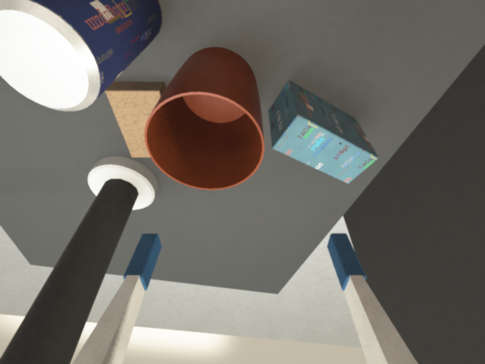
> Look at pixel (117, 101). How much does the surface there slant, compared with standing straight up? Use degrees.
around 90 degrees
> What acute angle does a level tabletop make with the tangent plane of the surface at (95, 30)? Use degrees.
around 90 degrees
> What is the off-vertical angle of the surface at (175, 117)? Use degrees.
around 3 degrees
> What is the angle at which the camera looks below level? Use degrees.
around 46 degrees
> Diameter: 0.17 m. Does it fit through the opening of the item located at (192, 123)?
no
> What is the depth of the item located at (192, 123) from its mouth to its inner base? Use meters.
around 0.10 m
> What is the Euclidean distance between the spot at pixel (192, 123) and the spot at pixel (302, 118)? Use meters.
around 0.12 m
